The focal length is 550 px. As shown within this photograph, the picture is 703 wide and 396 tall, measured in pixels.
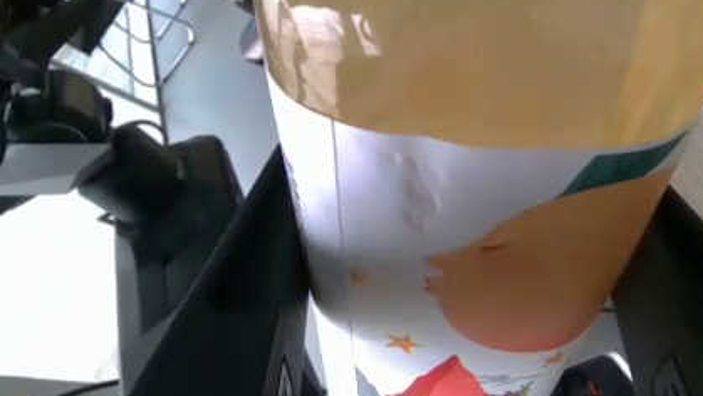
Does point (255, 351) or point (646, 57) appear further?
point (255, 351)

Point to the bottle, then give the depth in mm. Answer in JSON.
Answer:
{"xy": [514, 121], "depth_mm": 60}

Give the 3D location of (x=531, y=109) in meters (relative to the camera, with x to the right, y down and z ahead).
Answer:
(0.020, -0.010, 0.060)

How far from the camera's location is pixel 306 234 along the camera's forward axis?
0.091 m

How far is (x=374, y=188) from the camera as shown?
7.1 cm

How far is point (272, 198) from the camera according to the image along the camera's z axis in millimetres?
104

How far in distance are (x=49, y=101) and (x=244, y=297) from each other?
464mm

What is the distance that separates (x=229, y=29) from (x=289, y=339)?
10.003 feet

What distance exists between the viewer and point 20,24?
1.551 ft

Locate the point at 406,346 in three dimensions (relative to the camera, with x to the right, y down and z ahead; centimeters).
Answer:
(1.0, 2.5, 9.5)

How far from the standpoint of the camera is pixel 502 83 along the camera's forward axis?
0.193 feet

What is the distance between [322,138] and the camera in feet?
0.229

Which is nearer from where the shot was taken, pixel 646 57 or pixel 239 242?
pixel 646 57

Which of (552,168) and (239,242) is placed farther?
(239,242)

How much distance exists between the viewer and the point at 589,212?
6.9cm

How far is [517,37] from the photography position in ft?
0.187

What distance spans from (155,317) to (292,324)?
0.453 meters

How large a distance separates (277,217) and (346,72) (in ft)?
0.140
